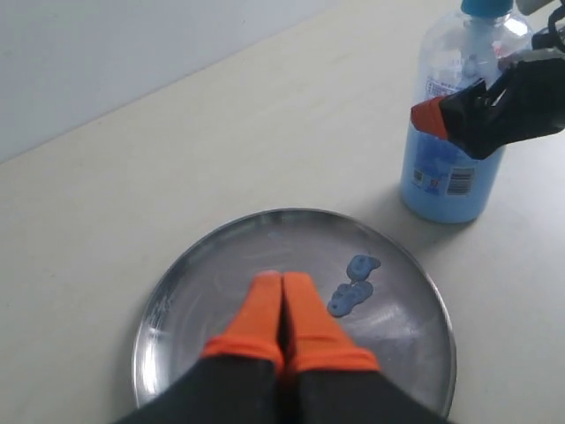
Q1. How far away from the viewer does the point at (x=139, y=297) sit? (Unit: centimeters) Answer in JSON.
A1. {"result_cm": 41.0}

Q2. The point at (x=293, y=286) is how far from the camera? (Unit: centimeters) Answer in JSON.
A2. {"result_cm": 10.6}

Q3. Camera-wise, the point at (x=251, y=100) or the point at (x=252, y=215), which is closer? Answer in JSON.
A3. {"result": "point at (x=252, y=215)"}

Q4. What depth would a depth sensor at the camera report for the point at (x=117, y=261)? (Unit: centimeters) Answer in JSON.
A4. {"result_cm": 44.2}

